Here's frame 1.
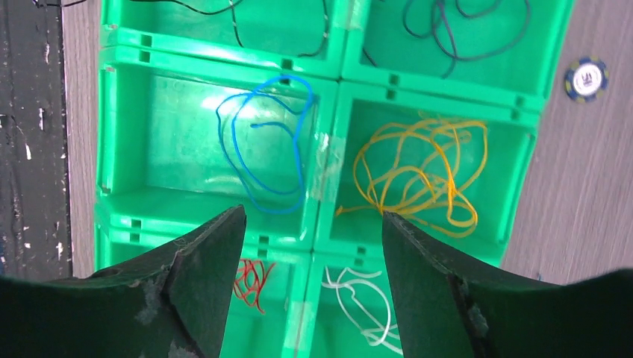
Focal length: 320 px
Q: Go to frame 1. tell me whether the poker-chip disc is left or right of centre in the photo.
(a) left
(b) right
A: b
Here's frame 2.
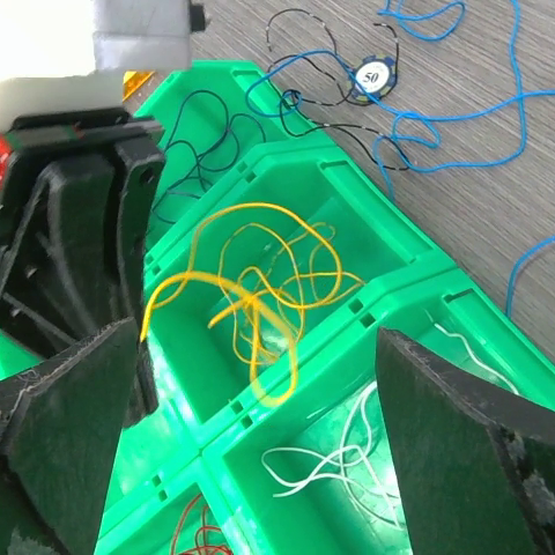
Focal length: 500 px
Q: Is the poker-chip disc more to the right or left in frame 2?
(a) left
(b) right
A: b
